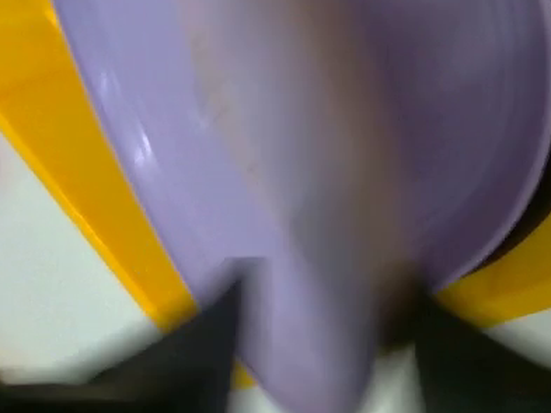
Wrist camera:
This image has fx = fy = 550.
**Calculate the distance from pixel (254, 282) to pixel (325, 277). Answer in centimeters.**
2.3 cm.

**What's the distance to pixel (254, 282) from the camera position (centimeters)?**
12.8 cm.

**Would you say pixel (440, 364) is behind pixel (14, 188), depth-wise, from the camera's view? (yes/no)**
No.

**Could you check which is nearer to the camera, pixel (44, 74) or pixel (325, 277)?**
Pixel (325, 277).

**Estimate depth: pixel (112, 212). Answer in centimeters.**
30.8 cm.

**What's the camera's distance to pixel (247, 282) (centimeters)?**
12.5 cm.

